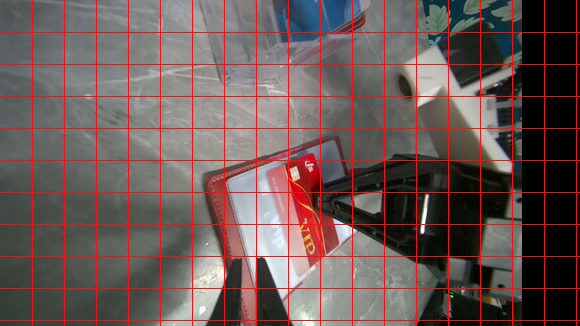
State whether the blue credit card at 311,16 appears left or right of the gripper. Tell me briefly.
Pretty sure it's right.
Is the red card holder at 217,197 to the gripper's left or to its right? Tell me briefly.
From what I can see, left.
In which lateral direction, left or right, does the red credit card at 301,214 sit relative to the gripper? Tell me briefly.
Looks like right.
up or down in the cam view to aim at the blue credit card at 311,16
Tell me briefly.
Up.
